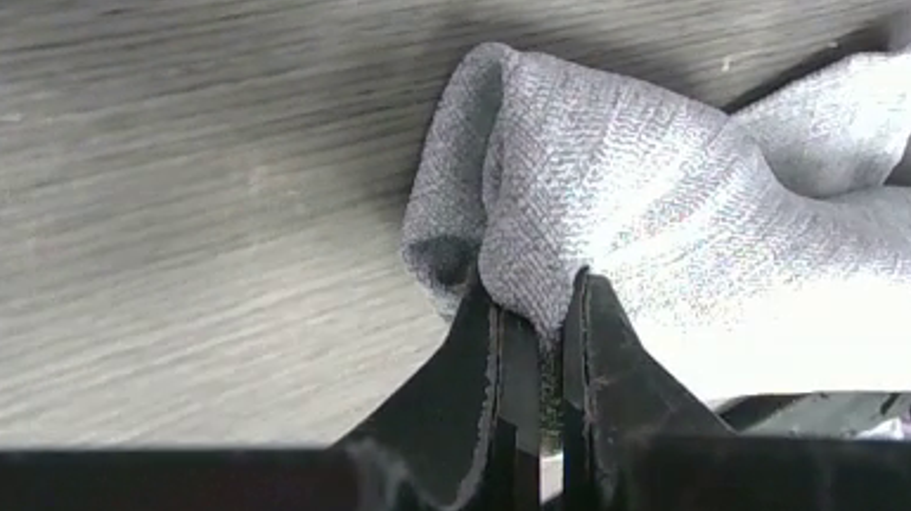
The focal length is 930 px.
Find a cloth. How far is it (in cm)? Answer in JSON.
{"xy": [758, 249], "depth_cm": 16.8}
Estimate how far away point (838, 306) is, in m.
0.190
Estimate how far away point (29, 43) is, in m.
0.096
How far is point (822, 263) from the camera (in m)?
0.183
